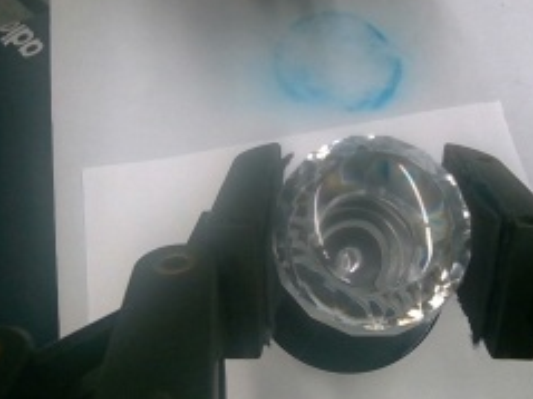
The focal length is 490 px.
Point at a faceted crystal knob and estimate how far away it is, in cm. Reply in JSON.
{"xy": [373, 221], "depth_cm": 8.6}
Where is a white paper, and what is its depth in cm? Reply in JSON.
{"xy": [449, 393], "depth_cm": 14.2}
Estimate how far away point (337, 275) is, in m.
0.083
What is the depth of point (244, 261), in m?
0.076
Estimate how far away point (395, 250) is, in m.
0.084
